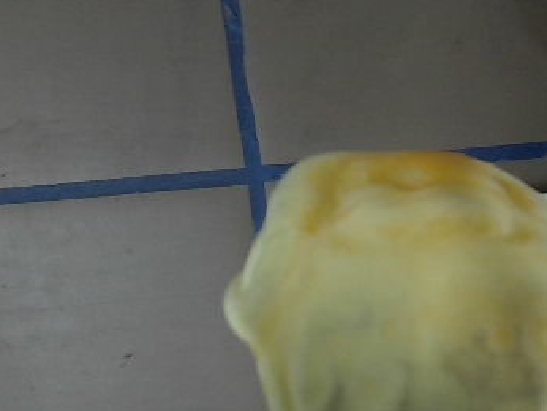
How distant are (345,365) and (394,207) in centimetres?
3.6

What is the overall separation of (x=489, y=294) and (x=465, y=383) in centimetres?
1.9

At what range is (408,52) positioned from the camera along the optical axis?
1.361 feet

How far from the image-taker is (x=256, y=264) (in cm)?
16.5

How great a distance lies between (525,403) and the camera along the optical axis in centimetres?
13.9

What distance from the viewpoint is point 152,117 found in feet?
1.432

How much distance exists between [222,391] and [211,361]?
2.2cm

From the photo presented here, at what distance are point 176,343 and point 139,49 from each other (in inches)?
7.12

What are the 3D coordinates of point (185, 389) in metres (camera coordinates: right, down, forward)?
(-0.056, 0.119, 0.479)

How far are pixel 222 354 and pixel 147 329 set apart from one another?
0.049 metres

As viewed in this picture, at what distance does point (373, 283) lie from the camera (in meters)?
0.148

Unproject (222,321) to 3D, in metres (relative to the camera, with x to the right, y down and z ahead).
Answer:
(-0.032, 0.073, 0.465)

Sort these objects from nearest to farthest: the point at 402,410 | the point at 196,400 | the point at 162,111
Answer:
the point at 402,410, the point at 162,111, the point at 196,400

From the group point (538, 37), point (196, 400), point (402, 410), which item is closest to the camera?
point (402, 410)

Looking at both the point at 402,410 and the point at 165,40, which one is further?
the point at 165,40

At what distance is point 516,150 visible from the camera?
0.423 m

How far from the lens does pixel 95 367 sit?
480 millimetres

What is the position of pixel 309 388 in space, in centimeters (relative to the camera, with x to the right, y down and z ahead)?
(0.7, 3.6, 14.4)

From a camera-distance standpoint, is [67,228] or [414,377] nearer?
[414,377]

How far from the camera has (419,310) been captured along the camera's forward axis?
0.143 meters

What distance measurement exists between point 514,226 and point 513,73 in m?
0.285

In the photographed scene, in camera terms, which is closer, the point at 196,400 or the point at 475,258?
the point at 475,258

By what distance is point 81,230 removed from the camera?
45.7cm
